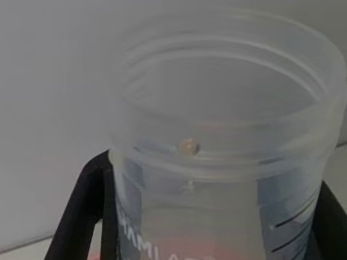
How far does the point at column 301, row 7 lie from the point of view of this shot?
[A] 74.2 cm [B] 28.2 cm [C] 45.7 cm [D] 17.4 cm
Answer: B
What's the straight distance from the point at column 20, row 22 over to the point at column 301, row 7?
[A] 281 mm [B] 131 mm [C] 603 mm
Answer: B
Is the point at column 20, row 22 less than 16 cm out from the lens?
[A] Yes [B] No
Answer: B
